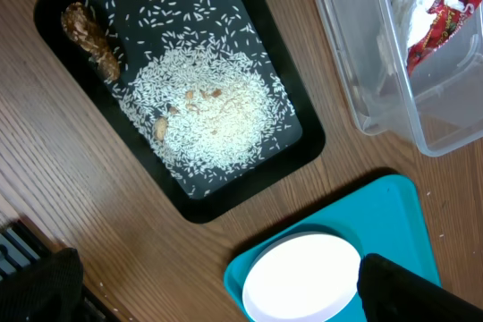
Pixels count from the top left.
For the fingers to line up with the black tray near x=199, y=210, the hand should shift 2.8 cm to the left.
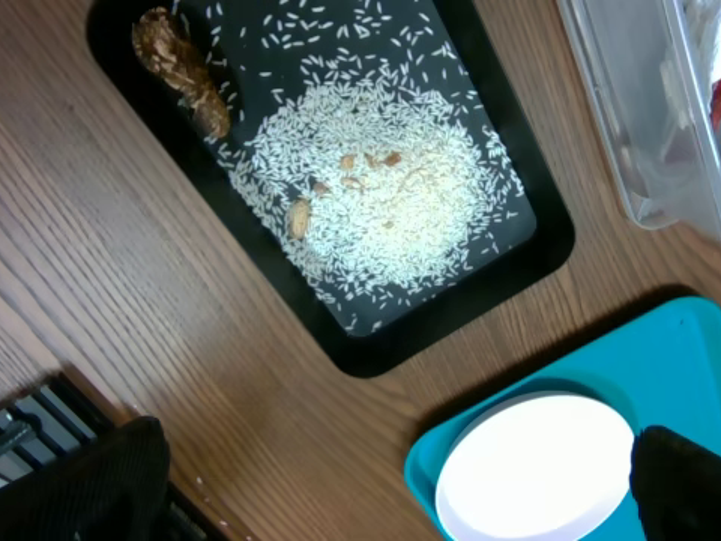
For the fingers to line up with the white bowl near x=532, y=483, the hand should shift 12.0 cm to the right.
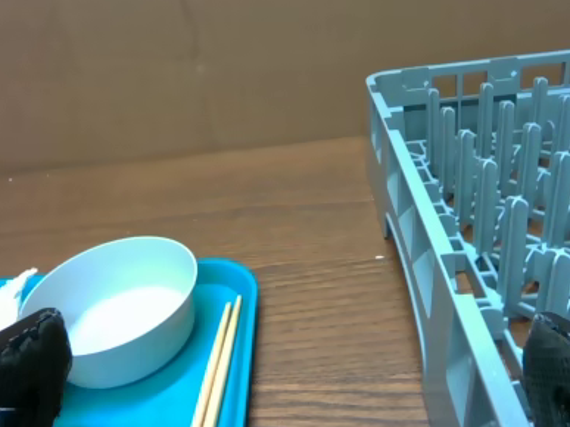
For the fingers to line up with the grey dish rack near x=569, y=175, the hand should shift 18.7 cm to the right.
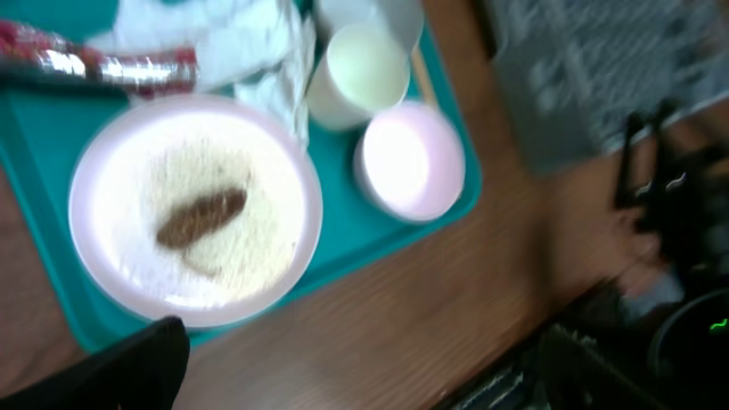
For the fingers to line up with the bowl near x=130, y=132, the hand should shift 18.0 cm to the left.
